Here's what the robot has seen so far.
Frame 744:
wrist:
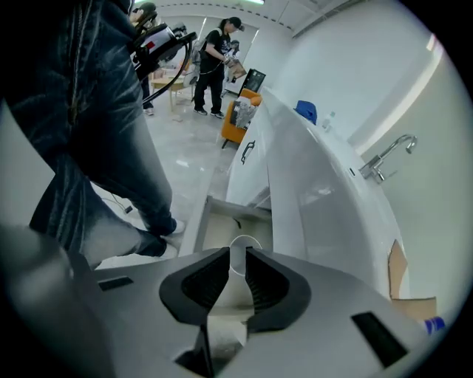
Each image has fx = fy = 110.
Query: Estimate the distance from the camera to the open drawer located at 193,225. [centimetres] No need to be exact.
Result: About 16 cm.
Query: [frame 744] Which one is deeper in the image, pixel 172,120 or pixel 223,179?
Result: Pixel 172,120.
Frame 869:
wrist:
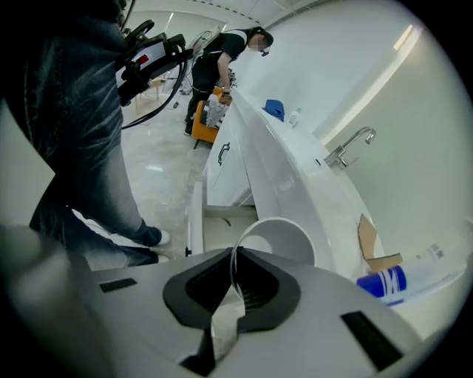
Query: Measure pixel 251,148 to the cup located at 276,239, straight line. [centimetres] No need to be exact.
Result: About 27 cm.
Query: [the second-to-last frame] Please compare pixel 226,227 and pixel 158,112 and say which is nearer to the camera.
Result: Pixel 226,227.
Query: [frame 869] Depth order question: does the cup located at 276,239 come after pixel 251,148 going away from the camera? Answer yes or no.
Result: No.
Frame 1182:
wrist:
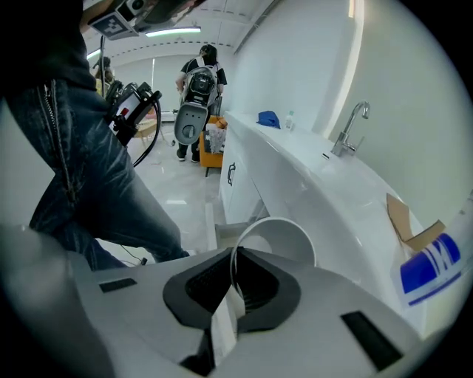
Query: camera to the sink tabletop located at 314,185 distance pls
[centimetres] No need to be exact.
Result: About 10 cm.
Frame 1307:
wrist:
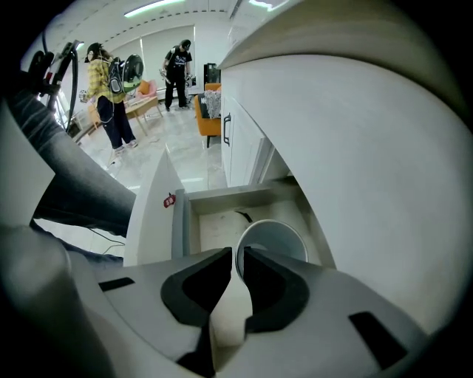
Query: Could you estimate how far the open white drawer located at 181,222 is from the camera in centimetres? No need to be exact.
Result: About 12 cm.
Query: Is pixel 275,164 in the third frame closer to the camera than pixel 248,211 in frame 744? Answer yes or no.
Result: Yes.
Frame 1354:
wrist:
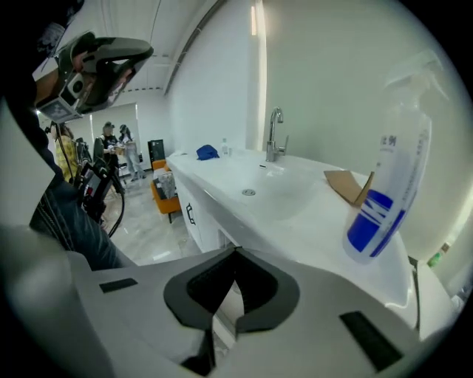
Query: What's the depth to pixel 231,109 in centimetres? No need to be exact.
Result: About 76 cm.
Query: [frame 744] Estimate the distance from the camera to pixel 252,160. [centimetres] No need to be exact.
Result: About 43 cm.
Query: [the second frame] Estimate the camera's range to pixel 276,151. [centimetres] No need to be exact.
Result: About 17 cm.
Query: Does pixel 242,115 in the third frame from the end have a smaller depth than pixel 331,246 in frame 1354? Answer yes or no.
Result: No.
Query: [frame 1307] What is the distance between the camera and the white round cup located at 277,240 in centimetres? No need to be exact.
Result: About 12 cm.
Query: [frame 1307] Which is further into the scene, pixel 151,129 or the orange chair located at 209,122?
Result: Pixel 151,129.
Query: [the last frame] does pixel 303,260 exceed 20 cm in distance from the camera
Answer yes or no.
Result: No.
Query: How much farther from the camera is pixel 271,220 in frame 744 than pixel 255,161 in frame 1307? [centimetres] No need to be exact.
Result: 14 cm.
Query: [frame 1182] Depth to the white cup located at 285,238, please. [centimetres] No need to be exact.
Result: About 12 cm.
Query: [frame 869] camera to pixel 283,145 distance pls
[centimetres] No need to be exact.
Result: About 17 cm.
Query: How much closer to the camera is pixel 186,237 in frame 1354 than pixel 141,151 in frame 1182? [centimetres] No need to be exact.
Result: 63 cm.
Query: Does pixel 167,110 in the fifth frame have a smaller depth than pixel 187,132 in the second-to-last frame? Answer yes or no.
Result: No.
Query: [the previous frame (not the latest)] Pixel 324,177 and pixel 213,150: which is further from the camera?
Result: Pixel 213,150.
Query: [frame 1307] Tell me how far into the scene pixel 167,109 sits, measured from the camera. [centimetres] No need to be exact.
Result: About 203 cm.
